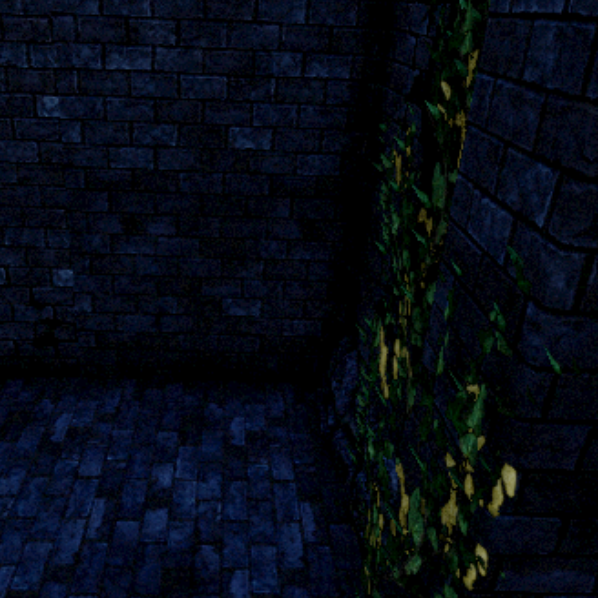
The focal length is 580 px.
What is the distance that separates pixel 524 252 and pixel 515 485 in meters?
0.67

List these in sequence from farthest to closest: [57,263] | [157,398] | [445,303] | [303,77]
[157,398]
[57,263]
[303,77]
[445,303]

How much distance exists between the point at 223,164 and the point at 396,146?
4.71 ft

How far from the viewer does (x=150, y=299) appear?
5.18 metres

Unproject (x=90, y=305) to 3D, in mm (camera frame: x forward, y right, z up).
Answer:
(5143, -1912, -45)

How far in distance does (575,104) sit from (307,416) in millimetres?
4171

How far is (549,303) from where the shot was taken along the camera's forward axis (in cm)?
169

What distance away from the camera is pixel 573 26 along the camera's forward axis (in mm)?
1543

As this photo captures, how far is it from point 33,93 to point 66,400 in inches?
106

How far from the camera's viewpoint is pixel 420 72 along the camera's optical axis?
11.7 feet

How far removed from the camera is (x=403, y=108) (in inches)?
153

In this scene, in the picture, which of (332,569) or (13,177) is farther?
(13,177)

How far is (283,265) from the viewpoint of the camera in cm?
517

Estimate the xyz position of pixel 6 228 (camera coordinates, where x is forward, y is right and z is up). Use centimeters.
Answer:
(471, -251, 61)

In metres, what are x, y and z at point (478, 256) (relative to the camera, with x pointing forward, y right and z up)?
(2.11, 0.61, 0.16)

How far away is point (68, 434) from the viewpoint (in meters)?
4.82

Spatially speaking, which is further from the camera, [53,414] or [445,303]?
[53,414]

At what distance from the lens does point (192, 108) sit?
4.43 m

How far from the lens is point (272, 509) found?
440 cm

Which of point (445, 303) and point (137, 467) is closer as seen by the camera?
point (445, 303)

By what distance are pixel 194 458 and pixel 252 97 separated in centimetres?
291

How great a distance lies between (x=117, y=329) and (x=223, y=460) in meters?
1.55

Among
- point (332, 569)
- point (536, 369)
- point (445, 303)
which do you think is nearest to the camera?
point (536, 369)
